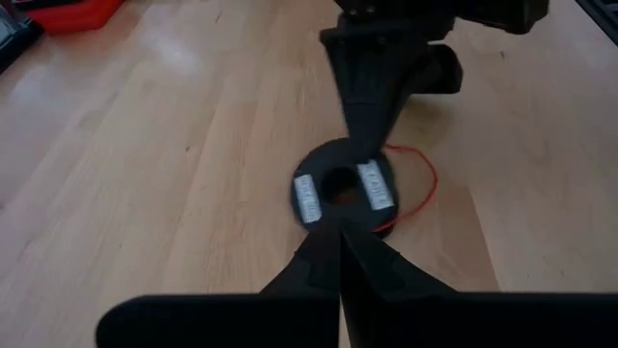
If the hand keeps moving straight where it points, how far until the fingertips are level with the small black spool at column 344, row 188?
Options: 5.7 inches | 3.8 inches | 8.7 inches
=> 3.8 inches
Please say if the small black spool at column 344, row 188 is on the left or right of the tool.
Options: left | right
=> right
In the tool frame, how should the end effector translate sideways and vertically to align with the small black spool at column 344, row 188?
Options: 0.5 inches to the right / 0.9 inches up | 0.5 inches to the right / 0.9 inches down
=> 0.5 inches to the right / 0.9 inches down
